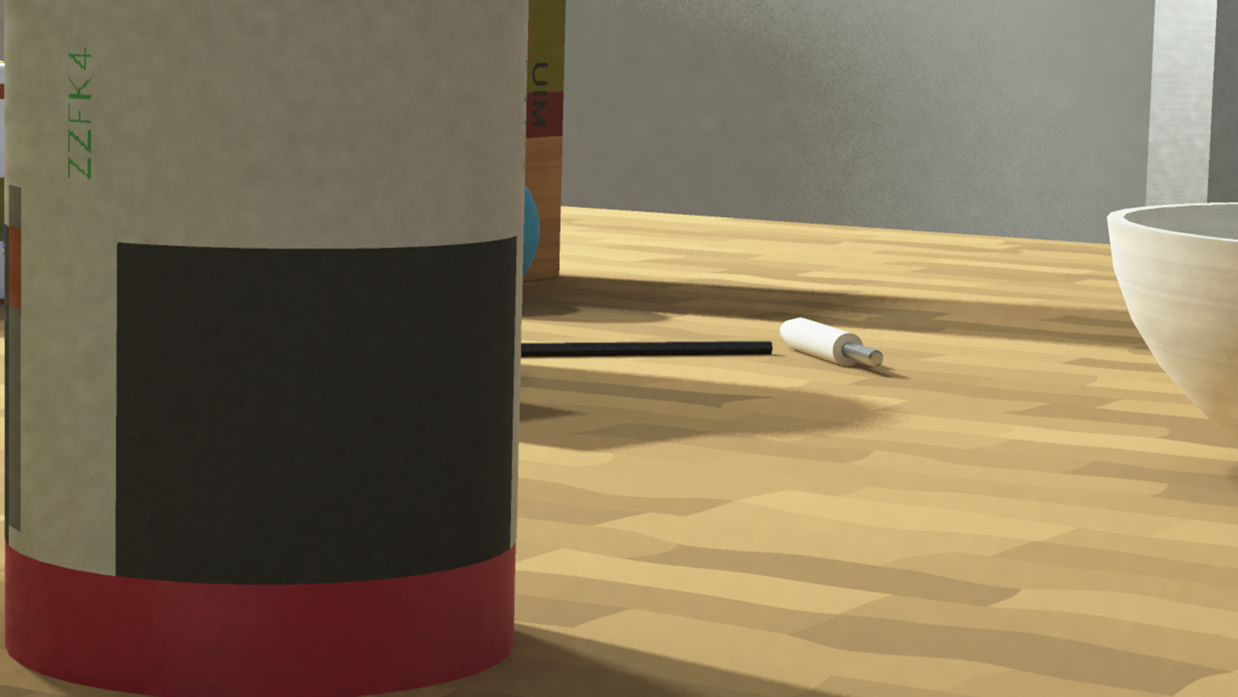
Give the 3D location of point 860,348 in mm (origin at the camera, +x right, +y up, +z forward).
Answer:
(59, 0, 718)

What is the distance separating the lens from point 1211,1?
299.7 cm

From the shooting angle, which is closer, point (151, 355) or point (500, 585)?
point (151, 355)

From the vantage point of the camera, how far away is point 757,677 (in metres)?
0.396

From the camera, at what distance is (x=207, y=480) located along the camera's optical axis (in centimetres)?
37.2

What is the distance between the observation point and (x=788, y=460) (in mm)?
580

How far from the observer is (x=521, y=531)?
498 mm

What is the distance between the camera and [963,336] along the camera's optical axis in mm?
799

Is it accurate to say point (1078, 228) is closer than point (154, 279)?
No

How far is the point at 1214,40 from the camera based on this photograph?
9.840 ft

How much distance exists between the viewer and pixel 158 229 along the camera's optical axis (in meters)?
0.370

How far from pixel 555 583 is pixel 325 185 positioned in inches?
4.16

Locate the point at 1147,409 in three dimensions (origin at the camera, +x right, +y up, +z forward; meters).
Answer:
(0.119, -0.014, 0.665)

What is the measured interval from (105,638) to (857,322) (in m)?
0.469

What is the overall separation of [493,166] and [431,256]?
1.7cm

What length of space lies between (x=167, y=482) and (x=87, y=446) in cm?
1.2

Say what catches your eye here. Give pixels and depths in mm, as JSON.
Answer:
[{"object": "plug", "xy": [829, 343], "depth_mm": 729}]
